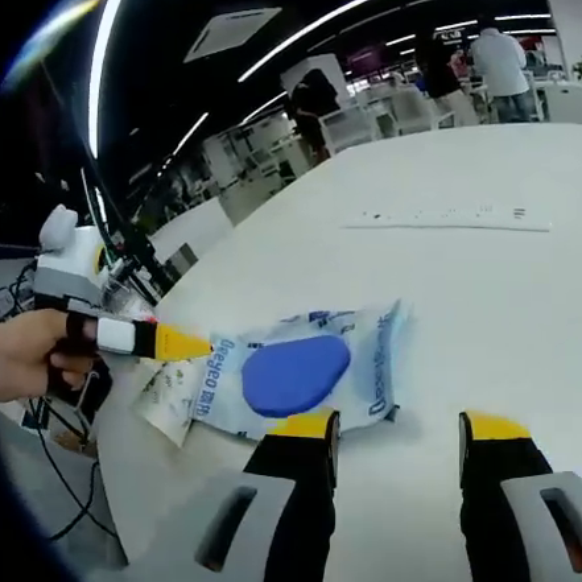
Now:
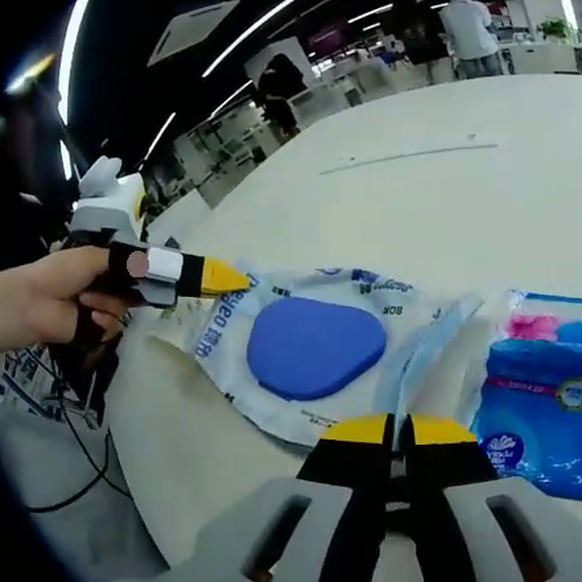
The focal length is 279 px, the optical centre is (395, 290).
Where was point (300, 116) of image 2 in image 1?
[330, 137]
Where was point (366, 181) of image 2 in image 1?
[389, 256]
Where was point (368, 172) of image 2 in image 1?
[393, 241]
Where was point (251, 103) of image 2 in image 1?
[283, 114]
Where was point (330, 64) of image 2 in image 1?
[366, 84]
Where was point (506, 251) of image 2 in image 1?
[547, 413]
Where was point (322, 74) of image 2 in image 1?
[357, 94]
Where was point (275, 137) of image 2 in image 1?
[303, 154]
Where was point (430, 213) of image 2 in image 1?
[464, 332]
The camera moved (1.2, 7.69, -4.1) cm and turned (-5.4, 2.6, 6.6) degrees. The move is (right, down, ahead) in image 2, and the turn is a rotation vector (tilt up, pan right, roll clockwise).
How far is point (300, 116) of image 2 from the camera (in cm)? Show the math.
Match in image 1: (330, 137)
Lens distortion: too large to triangulate
Depth by eye ≈ 226.9 cm
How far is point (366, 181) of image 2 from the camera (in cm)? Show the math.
Match in image 1: (389, 256)
Lens distortion: too large to triangulate
Depth by eye ≈ 34.0 cm
